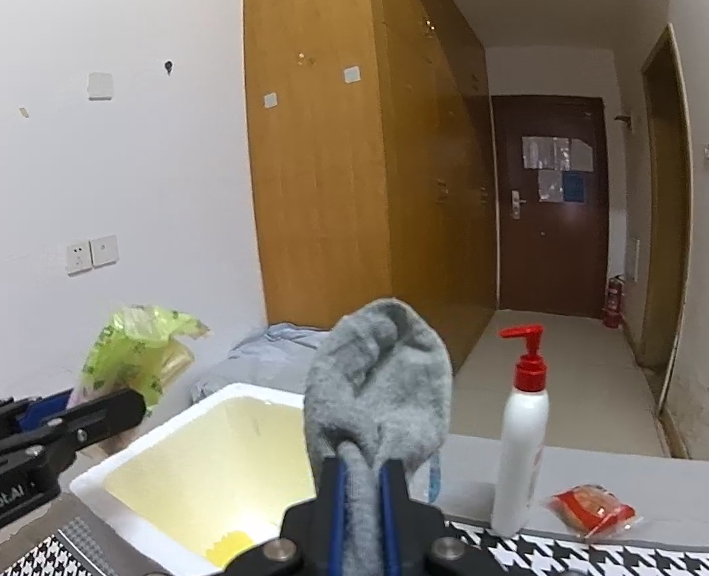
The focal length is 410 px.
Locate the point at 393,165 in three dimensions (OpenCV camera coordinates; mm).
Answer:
(136, -446, 1431)

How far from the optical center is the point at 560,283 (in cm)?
344.0

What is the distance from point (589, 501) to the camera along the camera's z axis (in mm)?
313

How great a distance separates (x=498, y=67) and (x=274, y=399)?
12.989 feet

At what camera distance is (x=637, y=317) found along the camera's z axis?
2.487 meters

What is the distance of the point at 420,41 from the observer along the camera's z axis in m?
1.700

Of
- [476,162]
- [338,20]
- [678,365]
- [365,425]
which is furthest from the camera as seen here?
[476,162]

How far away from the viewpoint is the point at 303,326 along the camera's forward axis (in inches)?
66.03

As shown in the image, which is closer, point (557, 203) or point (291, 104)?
point (291, 104)

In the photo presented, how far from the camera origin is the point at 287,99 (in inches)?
58.15

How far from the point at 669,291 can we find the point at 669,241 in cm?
31.9

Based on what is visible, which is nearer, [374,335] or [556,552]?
[374,335]

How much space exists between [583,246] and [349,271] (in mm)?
2734

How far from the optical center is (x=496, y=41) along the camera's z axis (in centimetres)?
309.6

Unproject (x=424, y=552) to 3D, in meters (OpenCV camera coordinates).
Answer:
(0.015, 0.055, 0.072)

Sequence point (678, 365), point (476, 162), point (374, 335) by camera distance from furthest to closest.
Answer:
point (476, 162) > point (678, 365) > point (374, 335)

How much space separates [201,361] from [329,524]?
4.783ft

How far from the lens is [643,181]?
2.317m

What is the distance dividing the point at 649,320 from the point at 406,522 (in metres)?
2.848

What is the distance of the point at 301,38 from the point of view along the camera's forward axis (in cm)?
139.1

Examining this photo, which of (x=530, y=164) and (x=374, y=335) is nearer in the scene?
(x=374, y=335)

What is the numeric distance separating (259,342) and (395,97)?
1106 mm

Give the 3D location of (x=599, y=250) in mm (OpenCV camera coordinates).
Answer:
(2179, -430, 3212)
